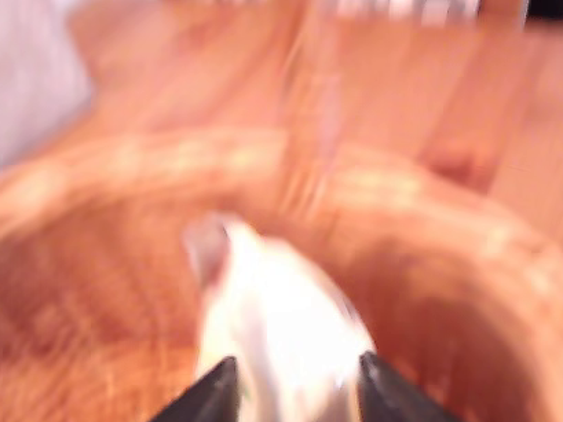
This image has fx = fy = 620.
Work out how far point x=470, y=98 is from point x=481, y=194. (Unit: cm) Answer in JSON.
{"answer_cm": 11.9}
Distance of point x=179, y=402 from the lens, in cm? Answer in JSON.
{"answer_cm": 10.6}
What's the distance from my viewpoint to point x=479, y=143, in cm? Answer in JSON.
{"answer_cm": 46.0}
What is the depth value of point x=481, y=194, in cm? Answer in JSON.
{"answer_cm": 41.8}
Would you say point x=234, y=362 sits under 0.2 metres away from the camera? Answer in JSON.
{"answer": true}
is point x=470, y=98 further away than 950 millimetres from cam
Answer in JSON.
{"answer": false}
